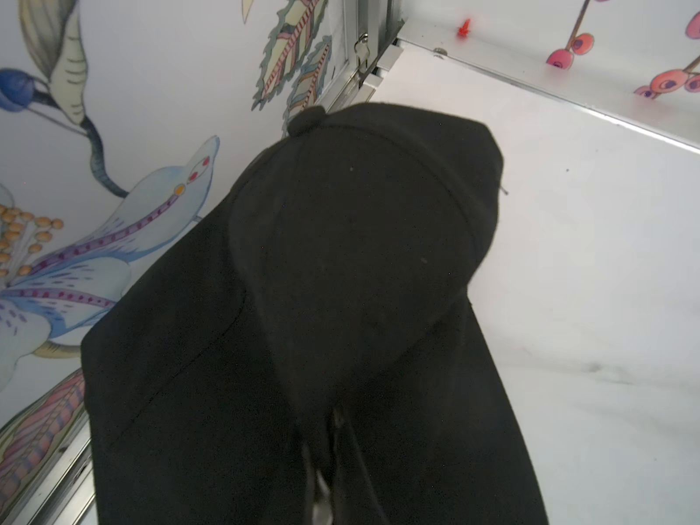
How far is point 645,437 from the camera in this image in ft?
0.422

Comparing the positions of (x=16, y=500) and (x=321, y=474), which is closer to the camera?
(x=321, y=474)

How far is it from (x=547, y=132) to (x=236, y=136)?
0.600 ft

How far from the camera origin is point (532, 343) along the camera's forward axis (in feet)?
0.457

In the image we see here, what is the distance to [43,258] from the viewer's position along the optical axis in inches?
4.71

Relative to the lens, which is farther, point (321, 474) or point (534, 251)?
point (534, 251)

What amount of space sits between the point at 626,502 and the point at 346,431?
0.120 m

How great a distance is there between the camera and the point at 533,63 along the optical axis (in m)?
0.205

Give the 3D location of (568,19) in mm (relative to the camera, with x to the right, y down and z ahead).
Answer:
(130, -136, 185)

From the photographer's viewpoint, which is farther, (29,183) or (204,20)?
(204,20)

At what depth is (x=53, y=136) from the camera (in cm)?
10.2

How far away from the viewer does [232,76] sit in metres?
0.160

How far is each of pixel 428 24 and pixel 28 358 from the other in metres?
0.314

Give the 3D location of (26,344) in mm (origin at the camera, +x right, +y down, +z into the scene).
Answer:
(-157, 37, 131)

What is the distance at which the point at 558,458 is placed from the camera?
0.127 m

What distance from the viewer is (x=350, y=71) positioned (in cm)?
24.4

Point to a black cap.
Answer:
(354, 254)

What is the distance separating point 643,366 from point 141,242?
250 millimetres
